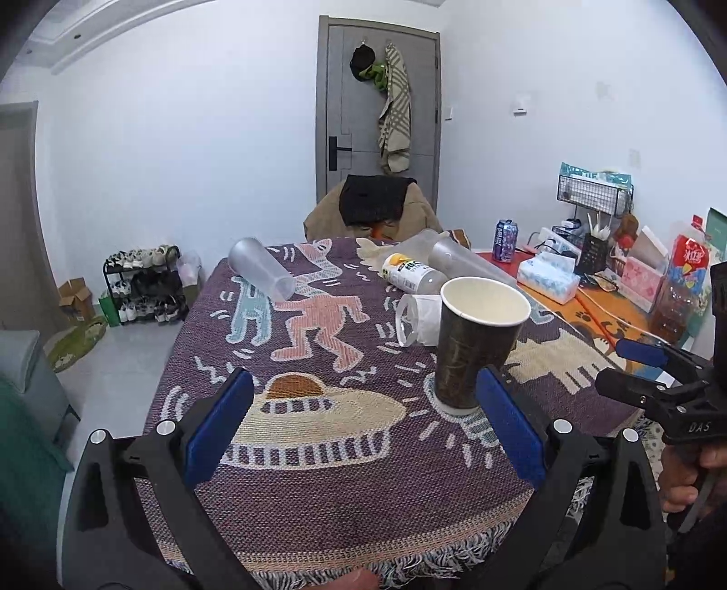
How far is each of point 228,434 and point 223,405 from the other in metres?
0.012

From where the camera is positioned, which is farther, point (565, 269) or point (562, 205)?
point (562, 205)

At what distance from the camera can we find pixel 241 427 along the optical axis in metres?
0.252

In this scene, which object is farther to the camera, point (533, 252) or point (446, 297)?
point (533, 252)

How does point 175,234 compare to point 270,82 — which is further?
point 175,234

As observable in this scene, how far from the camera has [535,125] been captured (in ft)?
3.078

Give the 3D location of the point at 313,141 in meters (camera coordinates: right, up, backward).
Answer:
(-0.328, 1.003, -1.613)

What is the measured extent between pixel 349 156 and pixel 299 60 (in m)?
0.794

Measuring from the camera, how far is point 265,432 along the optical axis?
0.830 feet

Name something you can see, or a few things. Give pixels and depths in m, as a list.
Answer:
- chair (325, 215): 1.199 m
- bottle (409, 274): 0.494 m
- patterned purple cloth (318, 477): 0.215 m
- dark brown paper cup (472, 346): 0.224 m

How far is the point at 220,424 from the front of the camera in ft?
0.262

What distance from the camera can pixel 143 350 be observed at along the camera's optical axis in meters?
1.388

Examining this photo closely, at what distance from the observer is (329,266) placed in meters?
0.648

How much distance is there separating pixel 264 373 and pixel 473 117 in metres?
1.743

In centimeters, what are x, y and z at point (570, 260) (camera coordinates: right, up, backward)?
(44.9, 7.3, -48.4)

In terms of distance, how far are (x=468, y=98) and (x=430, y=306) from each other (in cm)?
167.8

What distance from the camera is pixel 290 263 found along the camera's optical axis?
640mm

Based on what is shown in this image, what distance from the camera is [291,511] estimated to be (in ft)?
0.594
